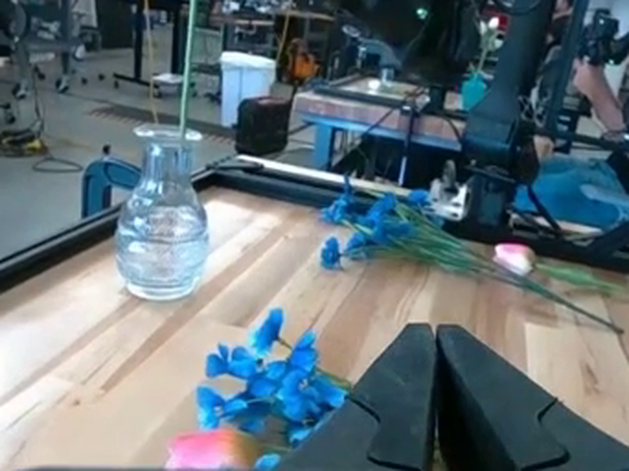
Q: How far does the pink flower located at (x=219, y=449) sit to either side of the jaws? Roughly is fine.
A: left by 9 cm
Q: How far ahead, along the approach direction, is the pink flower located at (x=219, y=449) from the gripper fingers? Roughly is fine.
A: 15 cm
